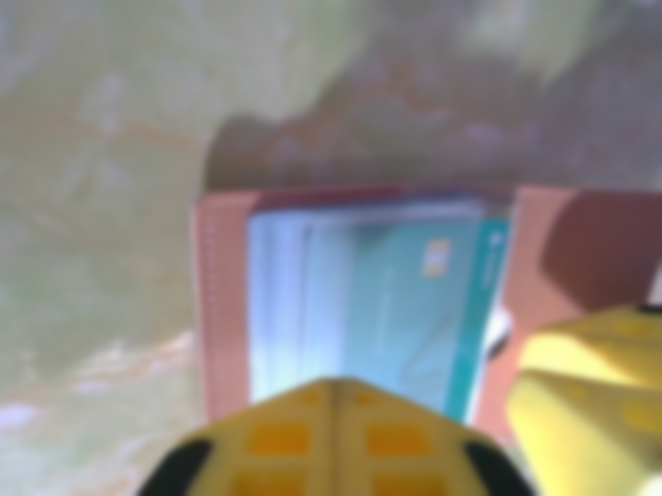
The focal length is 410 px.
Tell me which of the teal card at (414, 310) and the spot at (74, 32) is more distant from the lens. the teal card at (414, 310)
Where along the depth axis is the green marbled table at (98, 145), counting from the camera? 0.084 m
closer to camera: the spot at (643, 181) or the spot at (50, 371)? the spot at (50, 371)
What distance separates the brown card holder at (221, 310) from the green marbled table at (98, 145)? 0.047 m
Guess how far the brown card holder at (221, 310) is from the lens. 0.104 m
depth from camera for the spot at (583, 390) 0.095 m
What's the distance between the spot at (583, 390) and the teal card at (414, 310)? 0.045 m
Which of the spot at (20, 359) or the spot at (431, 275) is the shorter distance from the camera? the spot at (20, 359)
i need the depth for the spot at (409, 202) 0.112 m
